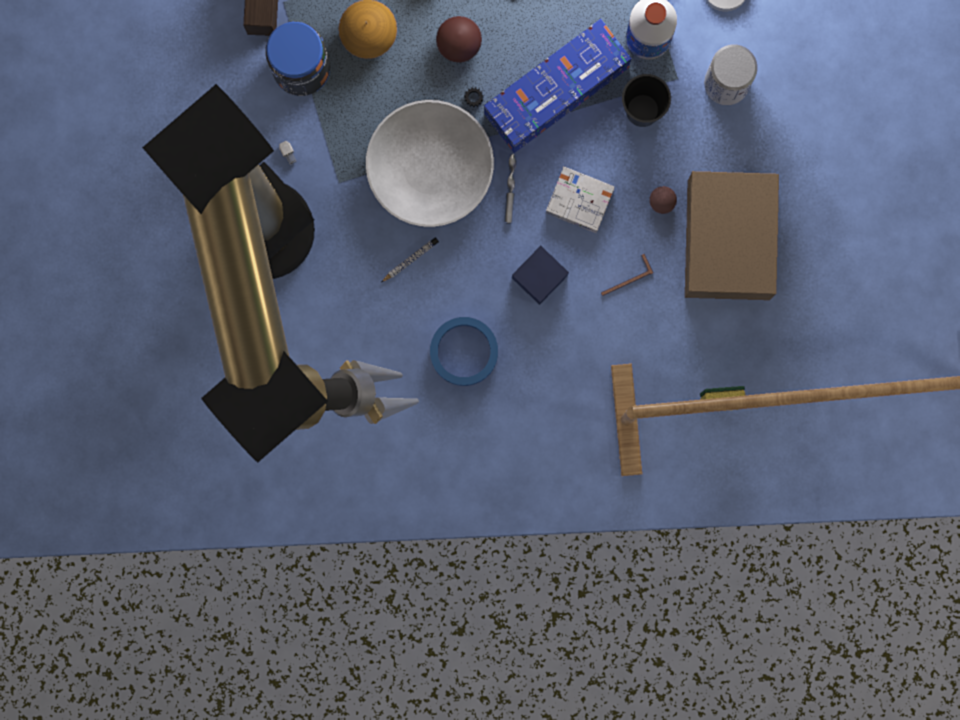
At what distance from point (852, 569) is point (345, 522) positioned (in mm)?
1221

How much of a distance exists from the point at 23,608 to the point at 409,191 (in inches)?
50.70

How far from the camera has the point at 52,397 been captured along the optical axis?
3.709m

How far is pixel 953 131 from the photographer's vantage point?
3.734 metres

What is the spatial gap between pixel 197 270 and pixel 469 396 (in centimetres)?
43.4

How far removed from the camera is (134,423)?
3.705 meters

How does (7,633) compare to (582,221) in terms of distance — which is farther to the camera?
(7,633)

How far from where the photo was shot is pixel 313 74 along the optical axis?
3.623 metres

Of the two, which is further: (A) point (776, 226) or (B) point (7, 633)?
(B) point (7, 633)

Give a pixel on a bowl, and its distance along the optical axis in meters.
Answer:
(429, 163), 3.729 meters

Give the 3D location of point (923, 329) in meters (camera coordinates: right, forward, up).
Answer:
(0.640, 3.711, 0.044)

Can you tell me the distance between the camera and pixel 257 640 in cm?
455.0

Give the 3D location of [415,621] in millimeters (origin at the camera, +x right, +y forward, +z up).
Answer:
(-114, 4551, -463)

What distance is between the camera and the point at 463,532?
12.105 ft

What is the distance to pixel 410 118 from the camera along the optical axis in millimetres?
3714

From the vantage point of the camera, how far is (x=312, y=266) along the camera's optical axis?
3.722 metres

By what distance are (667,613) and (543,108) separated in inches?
48.01
